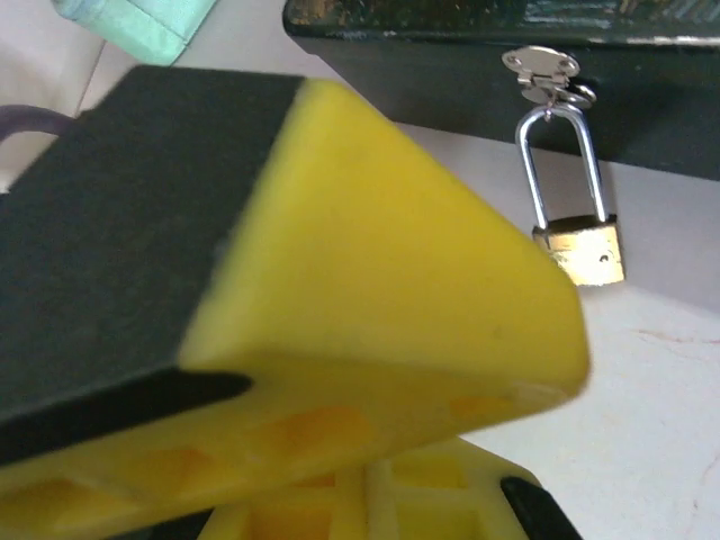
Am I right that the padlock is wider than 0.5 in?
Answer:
Yes.
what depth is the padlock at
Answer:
6.4 in.
